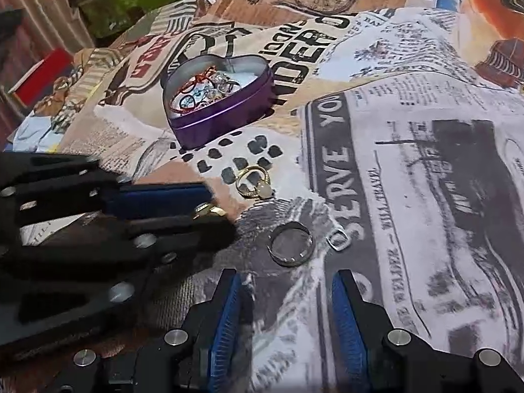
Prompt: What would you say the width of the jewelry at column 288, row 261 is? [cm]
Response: 2.2 centimetres.

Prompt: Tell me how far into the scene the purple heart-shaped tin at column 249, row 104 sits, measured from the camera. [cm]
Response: 24.1 centimetres.

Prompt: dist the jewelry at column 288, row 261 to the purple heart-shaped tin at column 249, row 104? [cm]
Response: 15.2 centimetres.

